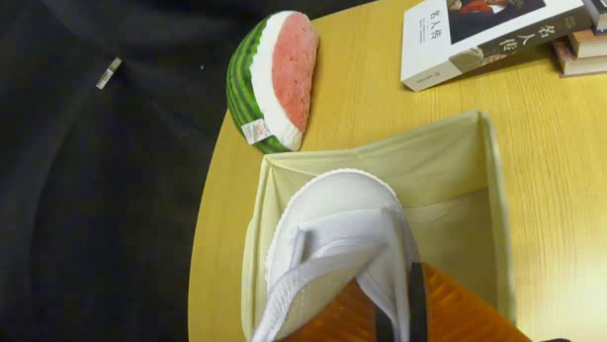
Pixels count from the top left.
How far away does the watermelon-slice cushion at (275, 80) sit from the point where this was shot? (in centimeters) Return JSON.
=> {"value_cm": 45.5}
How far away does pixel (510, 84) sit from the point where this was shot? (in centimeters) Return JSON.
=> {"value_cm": 34.4}
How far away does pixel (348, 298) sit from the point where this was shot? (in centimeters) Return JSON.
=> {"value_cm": 11.8}
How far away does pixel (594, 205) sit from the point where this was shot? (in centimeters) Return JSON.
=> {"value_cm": 23.7}
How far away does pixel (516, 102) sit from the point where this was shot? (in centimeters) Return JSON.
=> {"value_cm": 33.3}
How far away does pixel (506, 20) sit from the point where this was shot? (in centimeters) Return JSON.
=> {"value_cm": 28.0}
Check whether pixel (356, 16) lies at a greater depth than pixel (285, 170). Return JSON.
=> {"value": true}
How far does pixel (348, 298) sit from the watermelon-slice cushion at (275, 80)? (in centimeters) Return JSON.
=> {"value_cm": 39.9}
